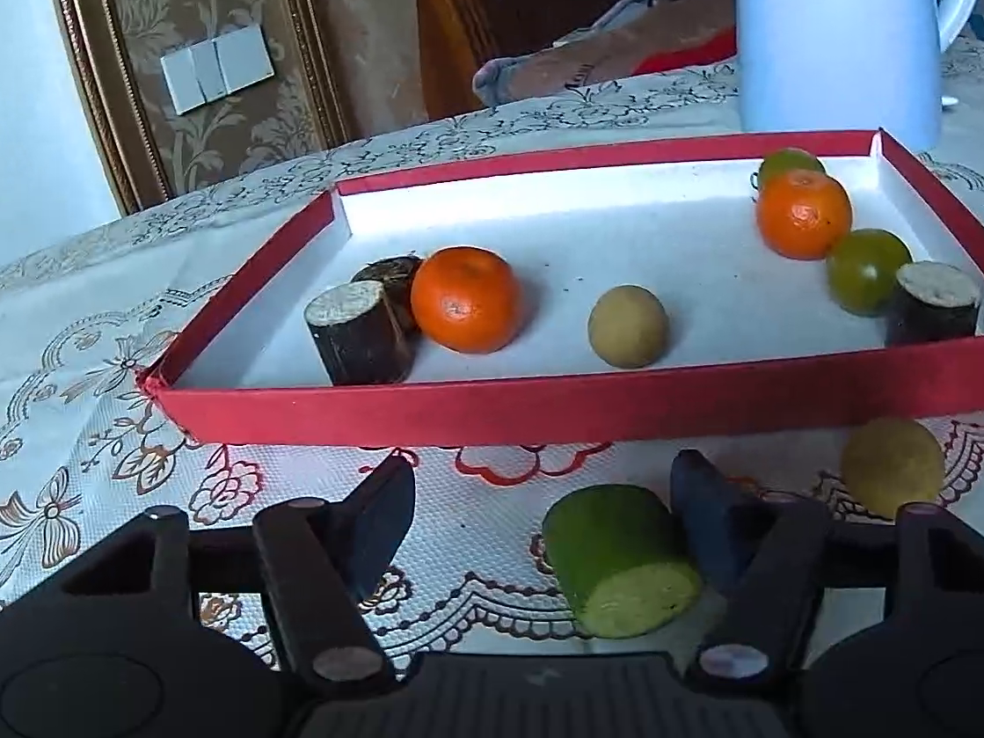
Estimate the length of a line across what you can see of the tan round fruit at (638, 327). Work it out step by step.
Actual span ≈ 2.9 cm
Edges: (586, 327), (670, 327)
Span in the image = 670 − 586 = 84 px
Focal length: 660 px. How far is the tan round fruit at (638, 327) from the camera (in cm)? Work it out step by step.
Depth = focal length × actual span / span in the image = 660 × 2.9 / 84 = 22.8 cm
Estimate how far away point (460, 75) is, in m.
1.164
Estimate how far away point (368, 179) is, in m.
0.368
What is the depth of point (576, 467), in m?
0.201
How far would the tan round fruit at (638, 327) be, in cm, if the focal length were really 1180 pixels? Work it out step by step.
Depth = focal length × actual span / span in the image = 1180 × 2.9 / 84 = 40.7 cm
